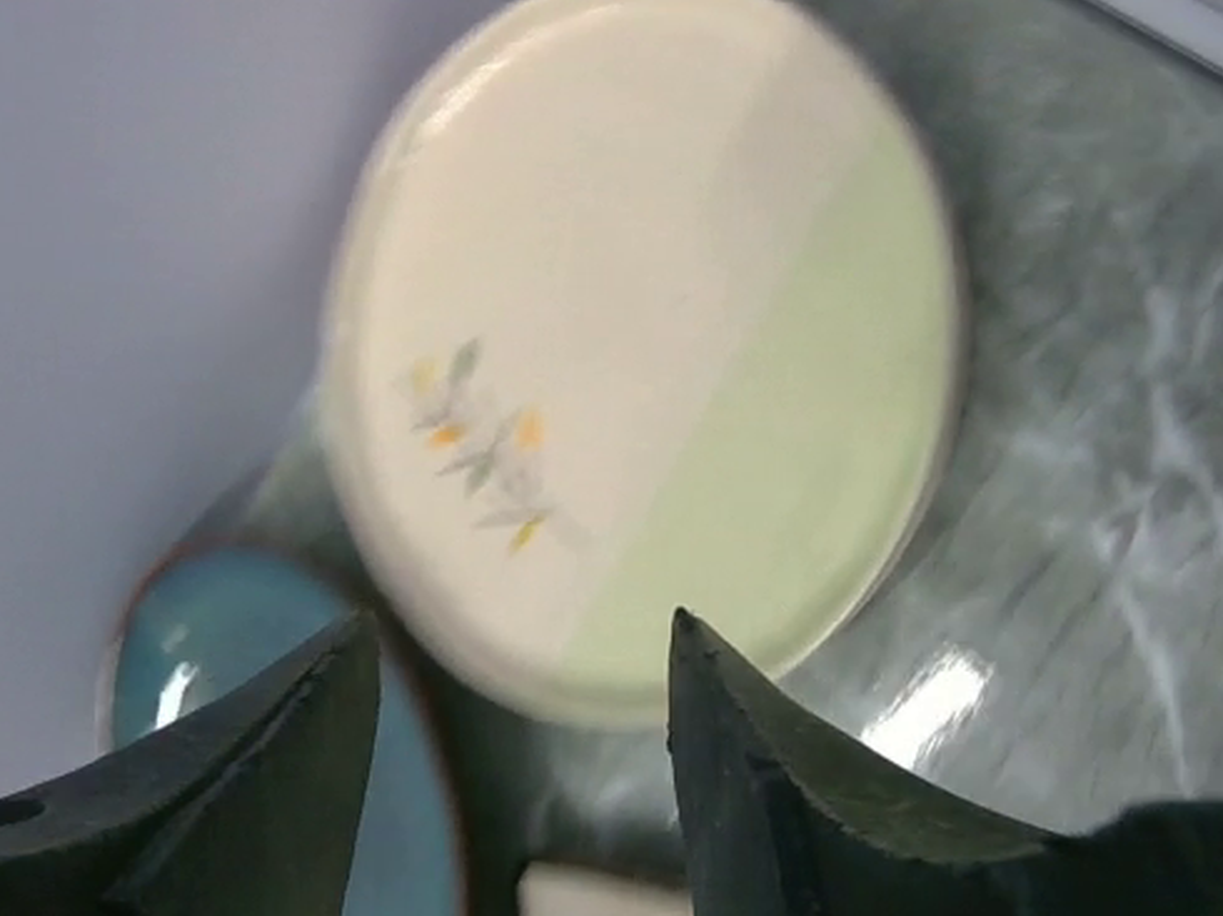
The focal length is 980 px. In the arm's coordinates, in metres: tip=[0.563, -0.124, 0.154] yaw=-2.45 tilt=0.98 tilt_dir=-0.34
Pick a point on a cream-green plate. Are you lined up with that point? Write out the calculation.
Cream-green plate: pixel (642, 328)
Going straight down, the gripper lands at: (851, 554)
Error right in the picture ≈ -0.063 m
Error up in the picture ≈ 0.062 m
Picture right, in the arm's axes = (cos(yaw), sin(yaw)) = (cos(-2.45), sin(-2.45)) = (-0.770, -0.638)
Picture up, in the arm's axes = (-sin(yaw), cos(yaw)) = (0.638, -0.770)
Move = error right * picture right + error up * picture up = -0.063 * (-0.770, -0.638) + 0.062 * (0.638, -0.770) = (0.088, -0.008) m
Target = tip + move = (0.563, -0.124) + (0.088, -0.008) = (0.651, -0.132) m
Distance to move = sqrt(0.088^2 + (-0.008)^2) = 0.088 m
Lined up (within 0.02 m)? 0.088 >= 0.02, so no
